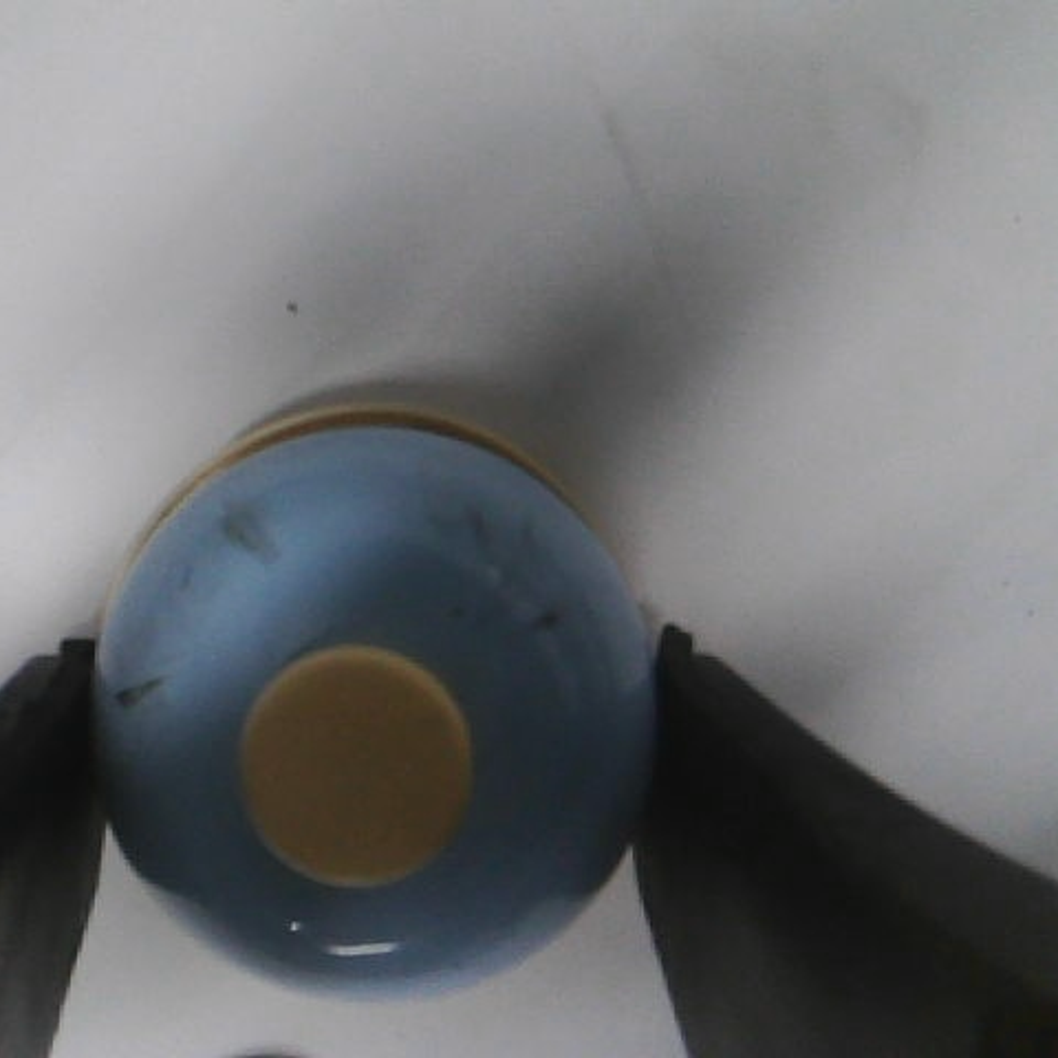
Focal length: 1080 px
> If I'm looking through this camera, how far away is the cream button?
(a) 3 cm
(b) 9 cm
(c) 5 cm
b
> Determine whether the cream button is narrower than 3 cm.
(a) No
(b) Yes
b
